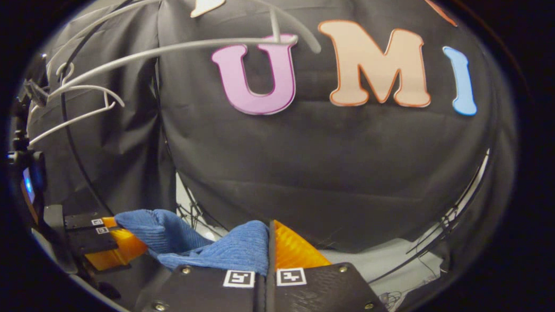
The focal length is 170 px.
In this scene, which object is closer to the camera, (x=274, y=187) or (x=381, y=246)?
(x=274, y=187)

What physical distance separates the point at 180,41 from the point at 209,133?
48.6 centimetres

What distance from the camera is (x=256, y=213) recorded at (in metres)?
0.762

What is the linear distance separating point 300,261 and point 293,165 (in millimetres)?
506

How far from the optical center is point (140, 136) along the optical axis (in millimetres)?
530

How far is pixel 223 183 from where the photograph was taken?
72.2 centimetres

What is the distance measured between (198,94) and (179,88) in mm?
115

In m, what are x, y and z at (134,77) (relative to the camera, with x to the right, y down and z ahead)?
(-0.576, -0.369, 0.425)

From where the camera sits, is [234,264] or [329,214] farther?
[329,214]

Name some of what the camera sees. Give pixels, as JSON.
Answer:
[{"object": "bare white hanger", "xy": [200, 43]}]

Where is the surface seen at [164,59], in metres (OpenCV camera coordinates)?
(-0.496, -0.496, 0.506)

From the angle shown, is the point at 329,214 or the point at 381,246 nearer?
the point at 329,214

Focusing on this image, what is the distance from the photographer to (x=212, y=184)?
74.3cm

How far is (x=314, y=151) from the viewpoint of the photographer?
0.543 meters

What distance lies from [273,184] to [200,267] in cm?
58.7

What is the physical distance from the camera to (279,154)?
58.4 cm

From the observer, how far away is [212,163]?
2.260ft

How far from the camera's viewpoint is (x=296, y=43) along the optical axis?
1.266ft
